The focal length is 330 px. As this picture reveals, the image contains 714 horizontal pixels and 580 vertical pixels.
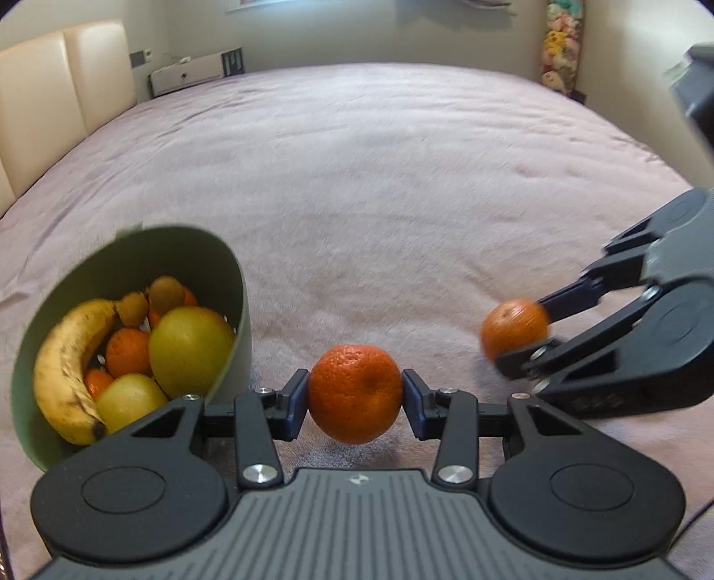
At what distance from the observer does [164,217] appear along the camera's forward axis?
0.37 metres

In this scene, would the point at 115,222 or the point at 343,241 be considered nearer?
the point at 343,241

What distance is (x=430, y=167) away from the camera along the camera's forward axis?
420 millimetres

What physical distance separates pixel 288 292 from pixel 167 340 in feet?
0.38

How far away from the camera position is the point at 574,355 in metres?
0.12

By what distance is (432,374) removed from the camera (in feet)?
0.71

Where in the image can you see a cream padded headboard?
[58,89]

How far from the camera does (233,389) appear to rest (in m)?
0.15

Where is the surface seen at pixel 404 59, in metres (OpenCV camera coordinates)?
(0.287, -1.530, 1.720)

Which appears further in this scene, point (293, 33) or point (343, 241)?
point (293, 33)

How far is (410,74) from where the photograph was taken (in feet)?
3.15

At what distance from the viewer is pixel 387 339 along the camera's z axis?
23.8 cm

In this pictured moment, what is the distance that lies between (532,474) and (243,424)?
0.07 m

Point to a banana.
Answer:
[67, 352]

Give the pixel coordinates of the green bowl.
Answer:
(238, 321)

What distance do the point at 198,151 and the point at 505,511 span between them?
663 mm

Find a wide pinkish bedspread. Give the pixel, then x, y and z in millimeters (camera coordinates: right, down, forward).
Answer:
[379,188], at (24, -131, 383)

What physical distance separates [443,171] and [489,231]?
0.459 ft

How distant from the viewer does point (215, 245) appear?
8.14 inches

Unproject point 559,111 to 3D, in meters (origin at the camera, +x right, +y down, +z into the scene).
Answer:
(0.597, -0.556, 0.744)

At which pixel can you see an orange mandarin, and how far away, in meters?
(355, 393), 0.126 meters

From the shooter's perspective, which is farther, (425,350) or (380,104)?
(380,104)
